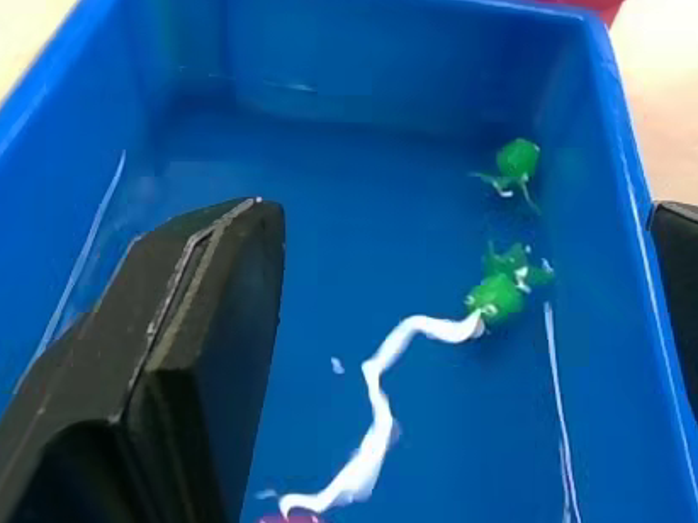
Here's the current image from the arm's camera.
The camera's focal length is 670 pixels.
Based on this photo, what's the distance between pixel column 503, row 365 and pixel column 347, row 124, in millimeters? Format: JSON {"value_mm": 128}
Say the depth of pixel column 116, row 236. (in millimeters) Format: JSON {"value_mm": 251}
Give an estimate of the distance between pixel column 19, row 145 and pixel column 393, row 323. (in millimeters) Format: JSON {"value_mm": 125}
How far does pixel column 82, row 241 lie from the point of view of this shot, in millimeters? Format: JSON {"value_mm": 240}
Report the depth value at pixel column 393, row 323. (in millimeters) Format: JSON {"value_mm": 237}
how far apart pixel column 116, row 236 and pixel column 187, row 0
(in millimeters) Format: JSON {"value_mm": 99}
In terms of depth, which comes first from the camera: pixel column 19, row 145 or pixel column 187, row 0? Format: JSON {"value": "pixel column 19, row 145"}
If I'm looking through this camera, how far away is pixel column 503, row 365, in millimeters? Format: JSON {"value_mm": 227}
